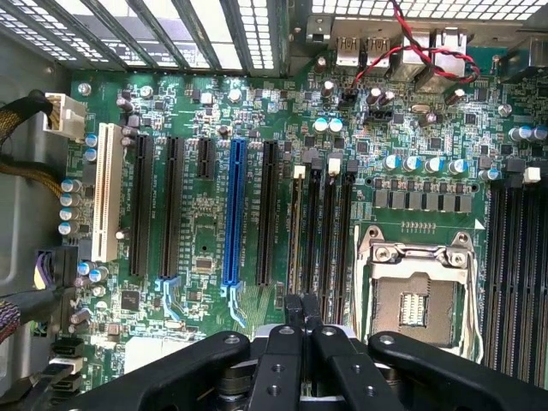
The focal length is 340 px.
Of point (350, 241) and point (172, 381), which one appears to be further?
point (350, 241)

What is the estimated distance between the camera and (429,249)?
209 mm

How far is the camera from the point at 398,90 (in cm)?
21.2

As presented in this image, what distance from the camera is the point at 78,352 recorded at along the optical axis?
21.7cm

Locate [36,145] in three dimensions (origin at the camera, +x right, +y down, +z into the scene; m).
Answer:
(-0.148, -0.040, 0.208)

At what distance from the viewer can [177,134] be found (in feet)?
0.72

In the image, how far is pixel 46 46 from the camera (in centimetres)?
18.9

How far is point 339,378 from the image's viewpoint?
0.08 meters

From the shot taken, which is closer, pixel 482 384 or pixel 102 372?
pixel 482 384

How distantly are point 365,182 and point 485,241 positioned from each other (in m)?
0.09

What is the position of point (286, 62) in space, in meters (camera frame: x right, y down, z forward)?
(0.008, -0.087, 0.199)

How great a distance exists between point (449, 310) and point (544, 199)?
0.09 meters

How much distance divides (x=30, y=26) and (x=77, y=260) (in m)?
0.14

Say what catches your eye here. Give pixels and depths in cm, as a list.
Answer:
- bare processor socket (415,295): 21.0 cm
- board (248,308): 21.7 cm

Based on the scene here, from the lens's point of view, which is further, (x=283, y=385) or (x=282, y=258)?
(x=282, y=258)

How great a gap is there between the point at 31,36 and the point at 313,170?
0.17 meters

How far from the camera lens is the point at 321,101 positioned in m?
0.21

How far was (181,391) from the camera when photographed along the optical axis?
0.281 feet
